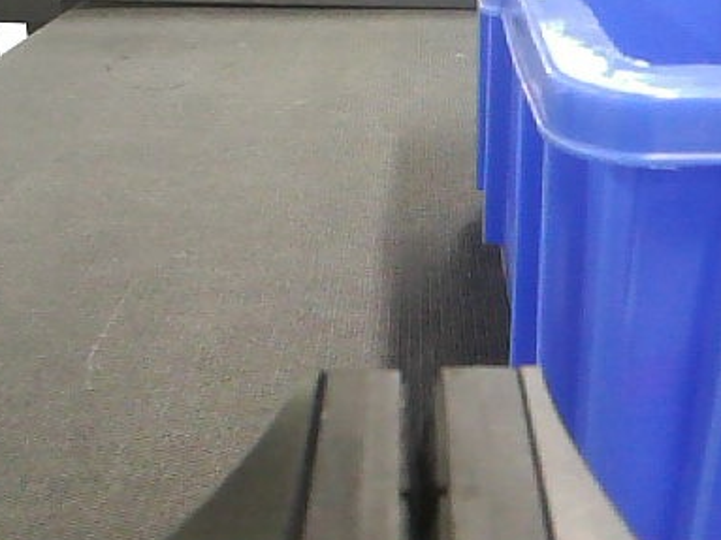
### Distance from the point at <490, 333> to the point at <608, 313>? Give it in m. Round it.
That's roughly 0.20 metres.

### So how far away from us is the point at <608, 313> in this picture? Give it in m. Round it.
0.21 metres or so.

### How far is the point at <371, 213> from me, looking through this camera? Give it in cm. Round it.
I'd say 52 centimetres.

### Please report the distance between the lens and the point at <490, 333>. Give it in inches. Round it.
Looks like 16 inches.

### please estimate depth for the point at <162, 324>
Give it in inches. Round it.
Looks like 17 inches.

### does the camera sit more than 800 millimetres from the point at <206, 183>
no

